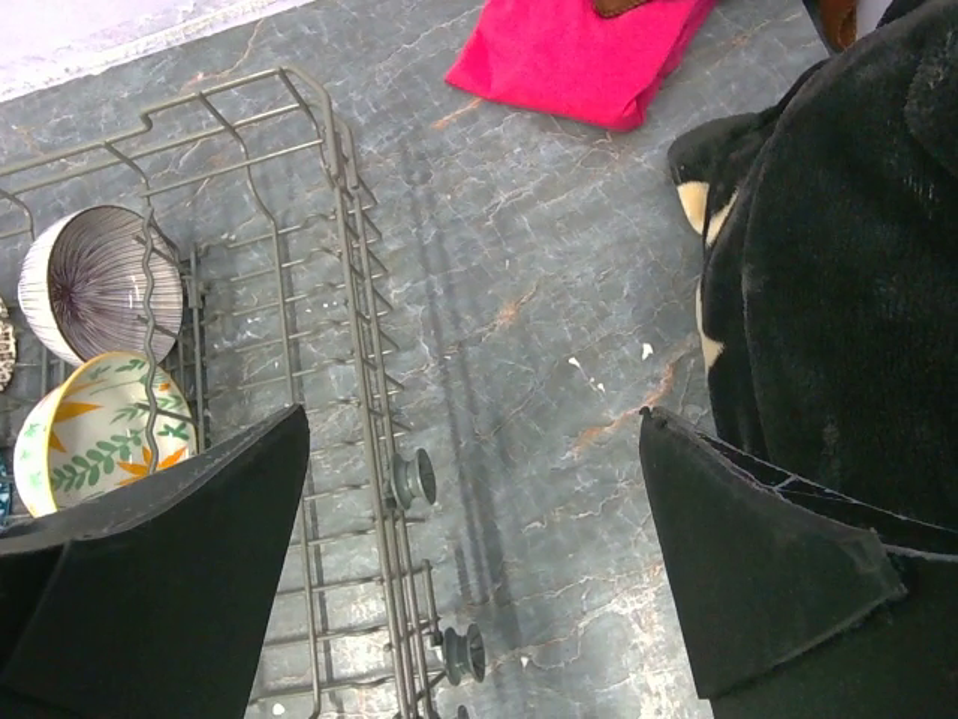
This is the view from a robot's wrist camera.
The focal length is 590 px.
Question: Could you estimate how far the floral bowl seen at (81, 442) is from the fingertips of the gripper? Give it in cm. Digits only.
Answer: 32.2

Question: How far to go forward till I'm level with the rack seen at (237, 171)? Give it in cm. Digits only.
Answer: 34.0

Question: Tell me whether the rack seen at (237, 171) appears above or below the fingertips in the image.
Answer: above

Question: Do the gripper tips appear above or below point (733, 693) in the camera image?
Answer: above

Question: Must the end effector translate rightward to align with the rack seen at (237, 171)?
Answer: no

